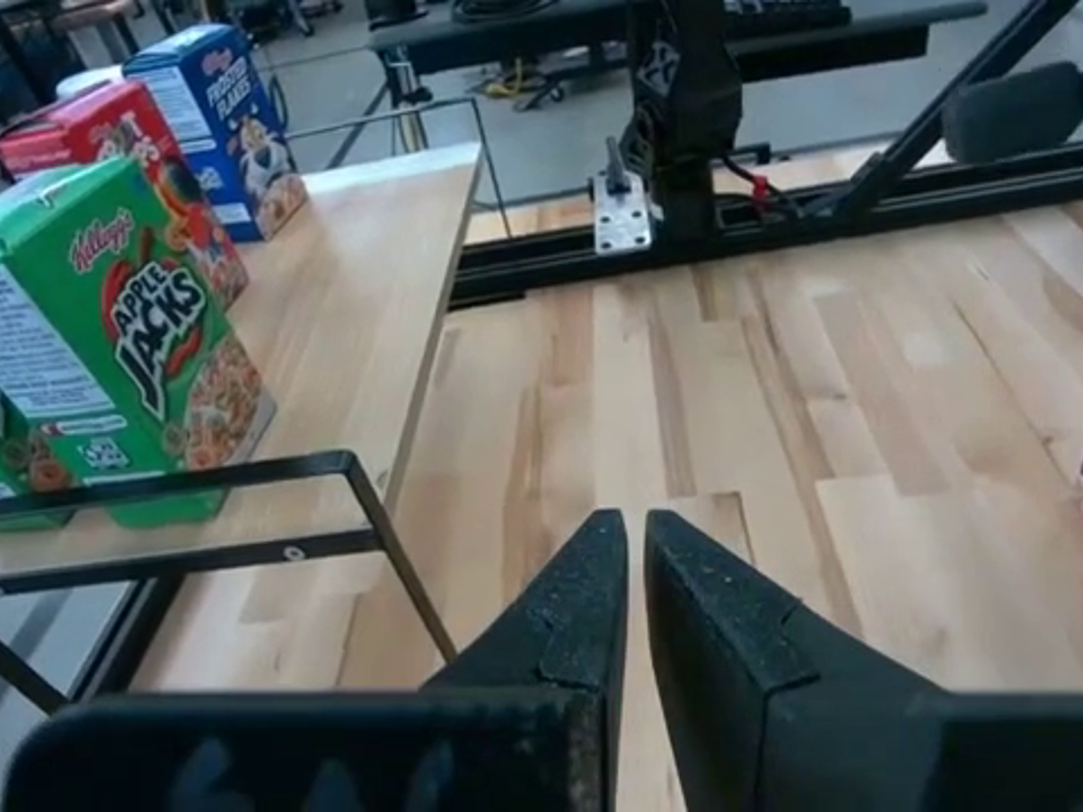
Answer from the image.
<question>If the robot picked up the red box near (x=98, y=125) and carried it to the green cereal box near (x=82, y=312), would that object end up farther from the camera or closer to it than where it started?</question>
<answer>Closer</answer>
<question>Does the width of the green cereal box near (x=82, y=312) fall short of 2.1 inches?</question>
<answer>No</answer>
<question>On the screen, which way vertically is the green cereal box near (x=82, y=312) from the red box near (x=98, y=125)? Up or down?</question>
<answer>Down</answer>
<question>Keeping the camera still, which direction would the red box near (x=98, y=125) have to move to be centred left-to-right in the image? Answer left or right.</question>
<answer>Right</answer>
